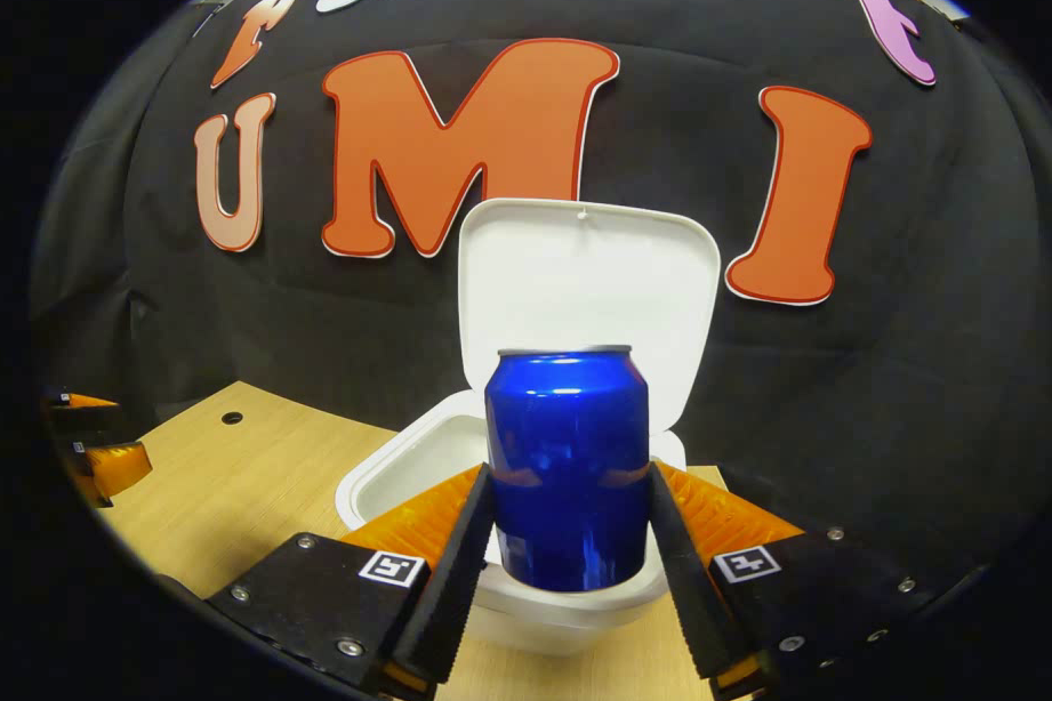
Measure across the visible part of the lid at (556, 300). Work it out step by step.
Real size ≈ 18.7 cm
Opposite edges: (459, 280), (706, 333)
Apparent size = √((706 − 459)² + (333 − 280)²) = 253 px
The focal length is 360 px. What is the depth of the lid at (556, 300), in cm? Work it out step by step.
Depth = focal length × real size / apparent size = 360 × 18.7 / 253 = 26.6 cm
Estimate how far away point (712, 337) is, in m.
0.426
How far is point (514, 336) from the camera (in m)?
0.281
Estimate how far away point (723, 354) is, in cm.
43.6
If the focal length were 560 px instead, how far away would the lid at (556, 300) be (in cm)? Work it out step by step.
Depth = focal length × real size / apparent size = 560 × 18.7 / 253 = 41.4 cm
